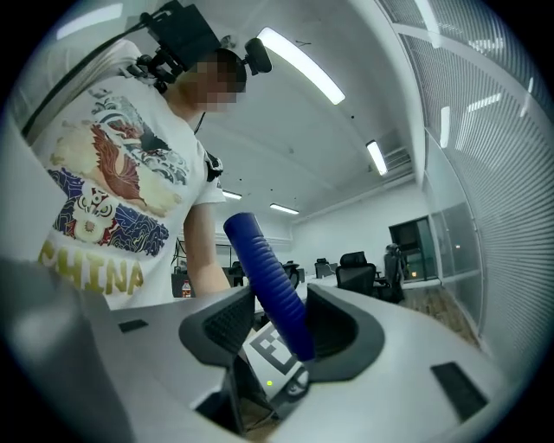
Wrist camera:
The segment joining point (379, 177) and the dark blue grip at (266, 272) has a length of 4.51 m.
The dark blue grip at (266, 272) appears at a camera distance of 0.10 m.
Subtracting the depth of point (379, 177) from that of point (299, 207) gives 1.99 m.
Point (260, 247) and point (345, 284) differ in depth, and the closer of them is point (260, 247).
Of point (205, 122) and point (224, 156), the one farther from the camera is point (224, 156).
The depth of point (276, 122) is 2.23 m.
